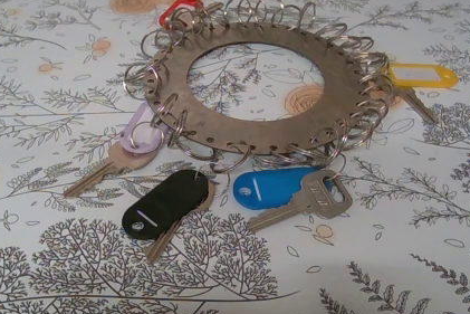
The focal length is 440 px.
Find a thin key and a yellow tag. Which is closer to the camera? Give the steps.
Thin key: pixel (315, 198), depth ≈ 21.3 cm
Yellow tag: pixel (406, 75), depth ≈ 28.2 cm
Compare the depths: 21.3 < 28.2
Answer: thin key
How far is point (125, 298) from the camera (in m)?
0.182
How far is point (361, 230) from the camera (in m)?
0.203
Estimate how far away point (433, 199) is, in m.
0.215
